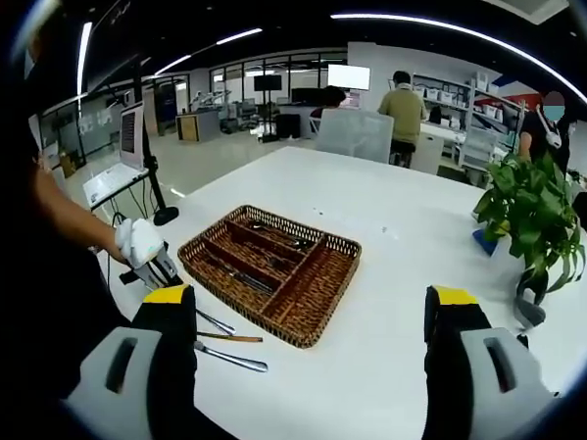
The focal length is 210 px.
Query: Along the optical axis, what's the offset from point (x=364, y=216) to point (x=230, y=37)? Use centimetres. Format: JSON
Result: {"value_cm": 262.9}
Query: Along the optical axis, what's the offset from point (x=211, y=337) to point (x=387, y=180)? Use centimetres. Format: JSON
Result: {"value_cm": 51.3}
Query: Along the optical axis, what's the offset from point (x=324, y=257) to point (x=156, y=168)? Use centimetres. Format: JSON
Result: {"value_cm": 27.1}
